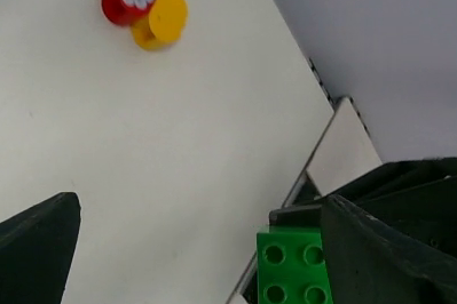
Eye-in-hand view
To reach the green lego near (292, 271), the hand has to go right.
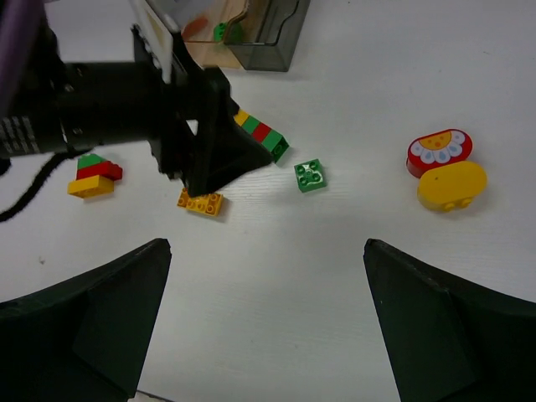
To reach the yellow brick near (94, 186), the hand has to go left.
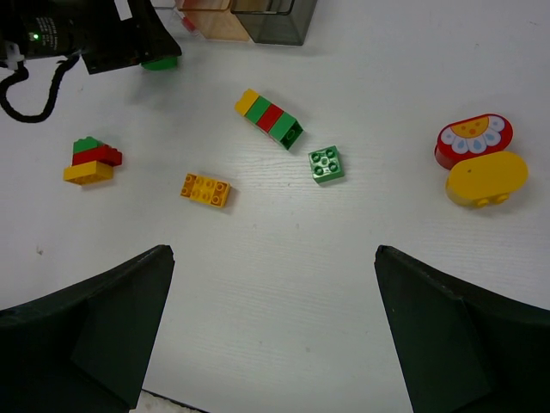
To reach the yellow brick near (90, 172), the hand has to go left.
